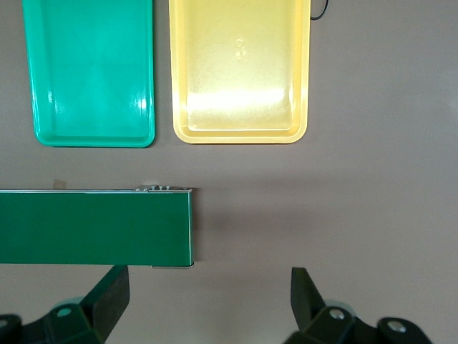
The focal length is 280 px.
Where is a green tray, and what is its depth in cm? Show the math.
Pixel: (89, 46)
Opposite edges: (29, 74), (153, 72)
Span in pixels = √((153 − 29)² + (74 − 72)²) = 124 px
Real span ≈ 25.0 cm
Distance = focal length × real span ÷ span in pixels = 280 × 25.0 ÷ 124 = 56.5 cm
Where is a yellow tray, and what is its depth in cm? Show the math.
Pixel: (240, 50)
Opposite edges: (172, 71), (308, 71)
Span in pixels = 308 − 172 = 136 px
Real span ≈ 26.3 cm
Distance = focal length × real span ÷ span in pixels = 280 × 26.3 ÷ 136 = 54.1 cm
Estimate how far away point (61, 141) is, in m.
0.574
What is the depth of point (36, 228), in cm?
55.0
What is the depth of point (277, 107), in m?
0.564
